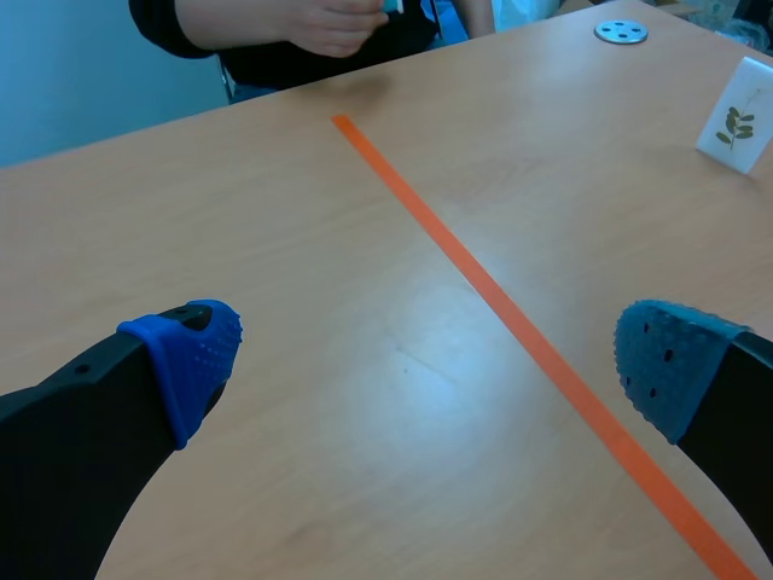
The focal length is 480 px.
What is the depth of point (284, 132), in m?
0.56
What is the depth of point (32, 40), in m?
0.77
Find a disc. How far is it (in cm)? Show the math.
Pixel: (622, 32)
Endpoints: (594, 32), (646, 32)
Apparent size = 646 - 594 = 52 px
True size ≈ 7.7 cm
Distance = focal length · true size / apparent size = 480 · 7.7 / 52 = 71.1 cm
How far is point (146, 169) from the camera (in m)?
0.52
